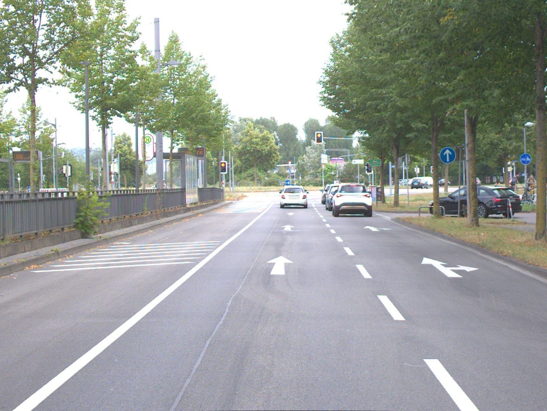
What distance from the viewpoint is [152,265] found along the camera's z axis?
2189 centimetres

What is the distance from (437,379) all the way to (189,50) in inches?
1955

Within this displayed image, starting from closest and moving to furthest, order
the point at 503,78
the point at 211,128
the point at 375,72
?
the point at 503,78 → the point at 375,72 → the point at 211,128

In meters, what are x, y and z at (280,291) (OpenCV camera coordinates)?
(0.11, 1.21, 16.72)

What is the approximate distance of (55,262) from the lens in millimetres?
22566

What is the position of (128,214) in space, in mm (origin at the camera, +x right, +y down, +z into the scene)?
(-4514, 271, 36567)

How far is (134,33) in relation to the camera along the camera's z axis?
123 feet

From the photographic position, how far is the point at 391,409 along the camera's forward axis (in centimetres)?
801

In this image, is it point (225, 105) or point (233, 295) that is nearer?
point (233, 295)

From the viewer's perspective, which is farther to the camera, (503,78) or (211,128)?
(211,128)

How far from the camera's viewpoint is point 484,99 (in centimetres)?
3511

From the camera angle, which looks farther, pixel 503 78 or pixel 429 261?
pixel 503 78

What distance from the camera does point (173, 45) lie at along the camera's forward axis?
57605 mm

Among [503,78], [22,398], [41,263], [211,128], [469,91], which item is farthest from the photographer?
[211,128]

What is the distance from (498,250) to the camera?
25755 millimetres

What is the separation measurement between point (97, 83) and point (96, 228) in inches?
186

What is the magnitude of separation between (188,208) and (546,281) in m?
36.4

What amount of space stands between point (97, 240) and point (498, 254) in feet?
32.1

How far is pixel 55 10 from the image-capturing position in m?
27.1

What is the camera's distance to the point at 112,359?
33.0 ft

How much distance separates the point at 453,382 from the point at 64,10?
65.2 ft

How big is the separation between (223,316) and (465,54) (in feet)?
52.2

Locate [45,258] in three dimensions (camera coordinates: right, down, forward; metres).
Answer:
(-4.25, 0.98, 21.98)
